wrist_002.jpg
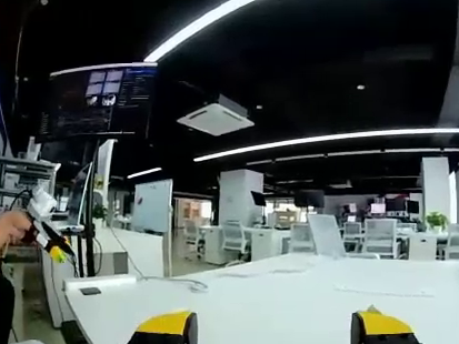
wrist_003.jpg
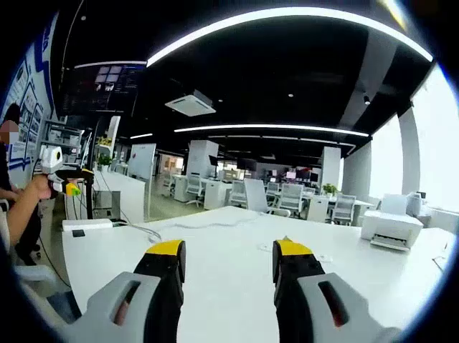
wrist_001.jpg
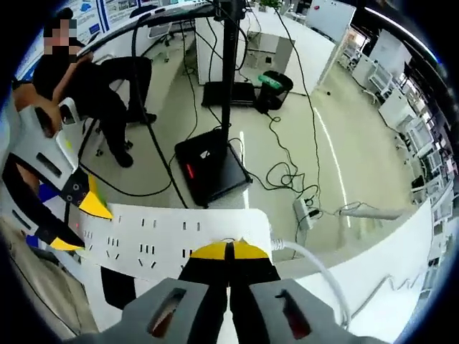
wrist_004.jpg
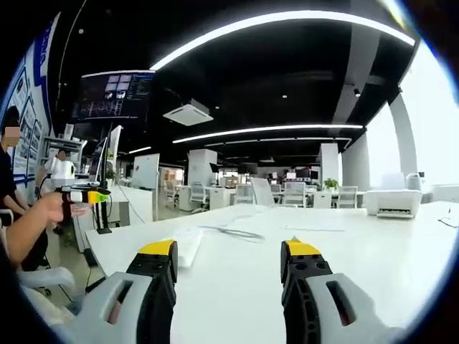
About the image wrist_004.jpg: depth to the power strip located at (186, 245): 0.31 m.
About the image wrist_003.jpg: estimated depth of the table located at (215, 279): 0.31 m.
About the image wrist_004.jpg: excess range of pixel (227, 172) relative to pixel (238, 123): 1.23 m.
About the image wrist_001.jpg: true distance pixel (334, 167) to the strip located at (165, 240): 1.32 m.
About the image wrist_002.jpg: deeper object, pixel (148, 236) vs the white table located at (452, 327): Pixel (148, 236).
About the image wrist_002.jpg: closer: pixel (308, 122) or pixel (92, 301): Pixel (92, 301).
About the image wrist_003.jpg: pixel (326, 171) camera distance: 4.65 m.
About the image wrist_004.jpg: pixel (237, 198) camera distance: 3.87 m.
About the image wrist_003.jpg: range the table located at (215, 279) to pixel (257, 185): 1.44 m.
